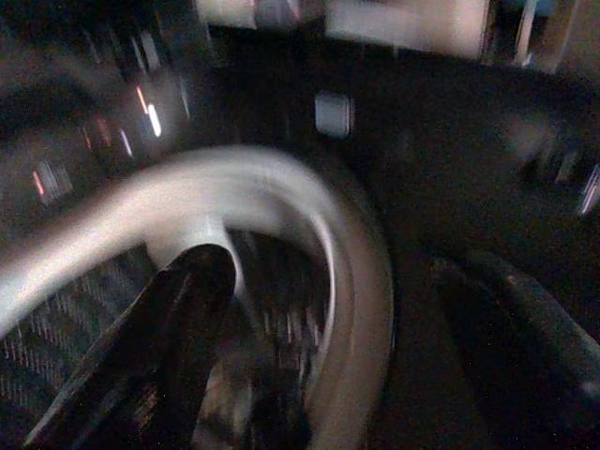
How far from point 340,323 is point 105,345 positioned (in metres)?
0.225

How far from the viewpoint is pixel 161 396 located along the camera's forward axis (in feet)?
0.203

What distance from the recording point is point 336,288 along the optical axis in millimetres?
297

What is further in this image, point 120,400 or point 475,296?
point 475,296

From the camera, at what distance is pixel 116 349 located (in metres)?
0.062

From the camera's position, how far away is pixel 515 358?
0.068 metres

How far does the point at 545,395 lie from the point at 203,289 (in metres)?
0.065

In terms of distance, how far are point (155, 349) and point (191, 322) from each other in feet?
0.034

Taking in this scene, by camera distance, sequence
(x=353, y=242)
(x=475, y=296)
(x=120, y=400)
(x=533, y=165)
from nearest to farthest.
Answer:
(x=120, y=400) → (x=475, y=296) → (x=533, y=165) → (x=353, y=242)

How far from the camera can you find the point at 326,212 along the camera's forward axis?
0.337 meters

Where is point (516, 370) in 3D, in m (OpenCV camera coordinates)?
(0.038, 0.025, 0.067)

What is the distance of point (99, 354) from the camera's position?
0.061 meters

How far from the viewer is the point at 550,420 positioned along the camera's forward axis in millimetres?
60

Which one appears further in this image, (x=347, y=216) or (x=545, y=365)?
(x=347, y=216)

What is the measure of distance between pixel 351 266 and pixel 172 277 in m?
0.235

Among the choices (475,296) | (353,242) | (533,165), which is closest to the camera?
(475,296)

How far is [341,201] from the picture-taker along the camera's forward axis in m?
0.335

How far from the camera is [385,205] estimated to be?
315mm

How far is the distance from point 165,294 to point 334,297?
22.9 centimetres

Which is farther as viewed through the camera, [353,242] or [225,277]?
[353,242]

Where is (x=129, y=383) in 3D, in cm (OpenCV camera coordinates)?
(-2.7, 2.4, 5.9)

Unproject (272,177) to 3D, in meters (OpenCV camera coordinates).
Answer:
(-0.031, -0.048, 0.376)

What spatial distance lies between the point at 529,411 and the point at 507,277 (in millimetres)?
24
